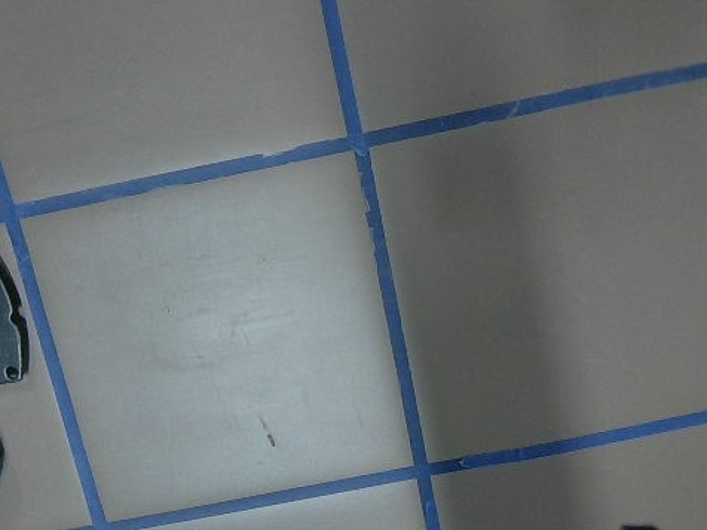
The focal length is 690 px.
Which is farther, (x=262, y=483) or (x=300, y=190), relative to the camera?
(x=262, y=483)

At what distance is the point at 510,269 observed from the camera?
0.471 m

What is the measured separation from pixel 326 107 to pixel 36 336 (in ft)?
0.835

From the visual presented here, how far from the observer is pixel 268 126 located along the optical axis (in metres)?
0.456

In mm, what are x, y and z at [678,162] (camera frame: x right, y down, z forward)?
(214, -68, 460)

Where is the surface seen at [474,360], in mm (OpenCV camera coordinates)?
(85, 67, 480)

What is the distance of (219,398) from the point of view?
0.484 meters

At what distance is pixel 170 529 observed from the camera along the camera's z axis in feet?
1.638

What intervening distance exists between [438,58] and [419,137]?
51 millimetres

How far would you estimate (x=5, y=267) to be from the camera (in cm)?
46.9

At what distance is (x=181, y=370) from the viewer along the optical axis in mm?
481

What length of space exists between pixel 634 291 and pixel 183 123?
0.324 m

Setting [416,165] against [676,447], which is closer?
[416,165]

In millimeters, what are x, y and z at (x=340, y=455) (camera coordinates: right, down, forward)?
(-9, 137, 491)

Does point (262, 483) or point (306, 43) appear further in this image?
point (262, 483)

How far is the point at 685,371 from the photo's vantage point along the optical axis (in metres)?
0.481

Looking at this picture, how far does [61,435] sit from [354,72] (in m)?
0.326

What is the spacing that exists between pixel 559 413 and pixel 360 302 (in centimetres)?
16.3

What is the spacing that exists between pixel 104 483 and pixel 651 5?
0.494 metres

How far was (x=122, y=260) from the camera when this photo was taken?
469 millimetres

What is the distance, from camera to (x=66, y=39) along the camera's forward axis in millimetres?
448
